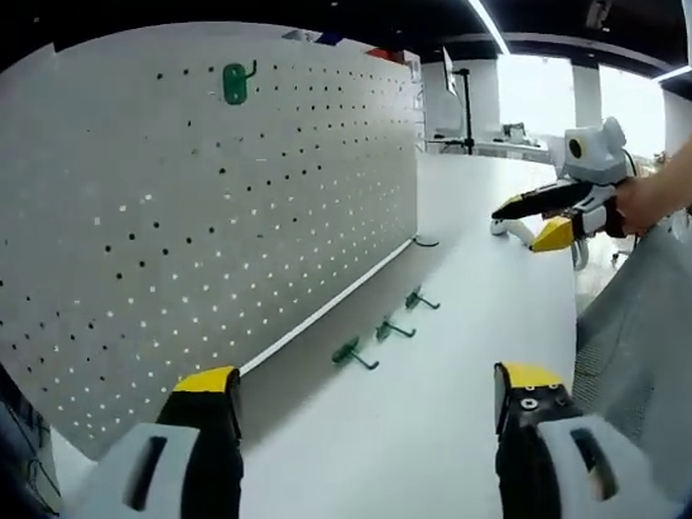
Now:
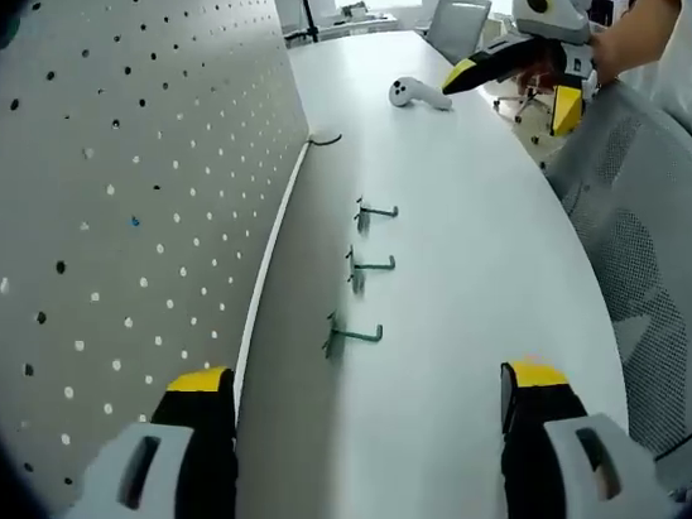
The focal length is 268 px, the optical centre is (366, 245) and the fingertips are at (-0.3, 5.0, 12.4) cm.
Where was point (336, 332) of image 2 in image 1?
[350, 352]
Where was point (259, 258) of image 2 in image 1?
[322, 303]
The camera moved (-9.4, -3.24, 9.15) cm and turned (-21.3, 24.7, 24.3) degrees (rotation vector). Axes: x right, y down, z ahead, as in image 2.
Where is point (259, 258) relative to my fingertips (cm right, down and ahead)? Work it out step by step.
In image 1: (322, 303)
Lens distortion: too large to triangulate
Estimated depth ≈ 26.0 cm
Right of the camera ≈ -11.0 cm
Down from the camera ≈ 1.3 cm
Offset = (right, down, depth) - fingertips = (-11.0, 1.3, 26.0) - (-0.3, 5.0, 12.4) = (-10.7, -3.7, 13.6) cm
Between the fingers? no
